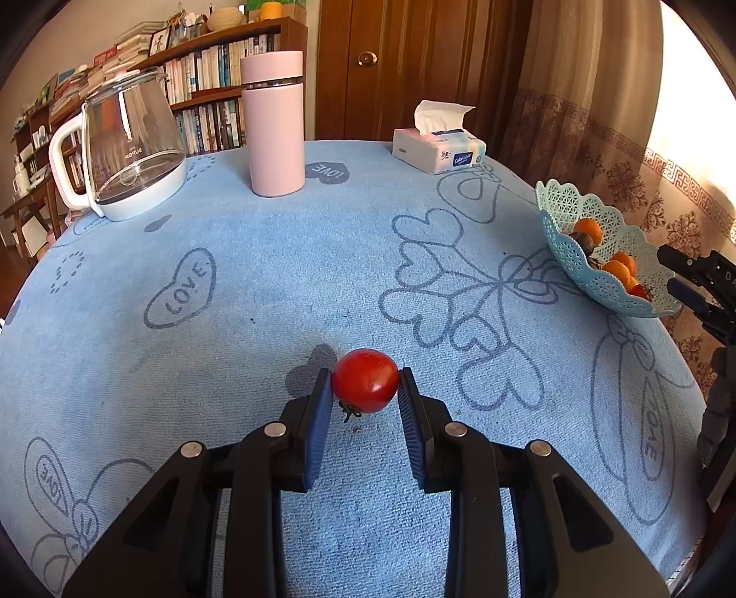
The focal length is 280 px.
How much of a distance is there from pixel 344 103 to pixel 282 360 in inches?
45.98

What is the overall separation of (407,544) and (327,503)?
0.04m

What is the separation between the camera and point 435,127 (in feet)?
1.16

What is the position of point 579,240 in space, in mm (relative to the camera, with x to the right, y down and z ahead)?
(201, -59, 206)

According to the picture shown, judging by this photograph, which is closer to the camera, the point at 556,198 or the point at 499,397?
the point at 499,397

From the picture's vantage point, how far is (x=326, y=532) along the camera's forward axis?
9.5cm

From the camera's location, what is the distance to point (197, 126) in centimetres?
85.6

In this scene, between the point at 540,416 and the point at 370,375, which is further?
the point at 540,416

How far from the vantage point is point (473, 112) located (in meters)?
0.93

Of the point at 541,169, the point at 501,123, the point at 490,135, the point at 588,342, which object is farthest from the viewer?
the point at 490,135

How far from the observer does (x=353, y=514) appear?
0.10m

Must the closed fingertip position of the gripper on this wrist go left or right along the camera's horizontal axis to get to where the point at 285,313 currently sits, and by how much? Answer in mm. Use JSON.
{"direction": "left", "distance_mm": 51}

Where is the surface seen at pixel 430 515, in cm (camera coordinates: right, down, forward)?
(3.0, 9.9, 10.2)

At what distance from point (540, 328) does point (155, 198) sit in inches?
16.95

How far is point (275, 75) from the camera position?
189 mm

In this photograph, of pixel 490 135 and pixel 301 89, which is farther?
pixel 490 135

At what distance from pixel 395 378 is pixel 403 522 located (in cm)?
7.1

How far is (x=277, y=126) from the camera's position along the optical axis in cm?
23.3

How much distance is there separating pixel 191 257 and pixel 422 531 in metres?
0.25

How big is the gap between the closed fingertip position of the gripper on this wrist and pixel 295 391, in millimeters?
41

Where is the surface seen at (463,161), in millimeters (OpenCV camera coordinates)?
(149, -216, 373)

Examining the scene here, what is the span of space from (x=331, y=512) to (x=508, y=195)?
1.321 feet

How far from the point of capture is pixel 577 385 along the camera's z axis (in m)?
0.15

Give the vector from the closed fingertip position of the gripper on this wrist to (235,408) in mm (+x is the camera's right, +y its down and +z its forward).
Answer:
(-69, 21, 1)

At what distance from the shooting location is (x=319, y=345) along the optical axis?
0.540ft

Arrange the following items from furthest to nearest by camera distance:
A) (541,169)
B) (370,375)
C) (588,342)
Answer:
(541,169) → (588,342) → (370,375)

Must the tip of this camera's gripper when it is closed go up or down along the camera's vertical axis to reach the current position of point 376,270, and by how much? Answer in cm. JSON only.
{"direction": "up", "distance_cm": 5.9}
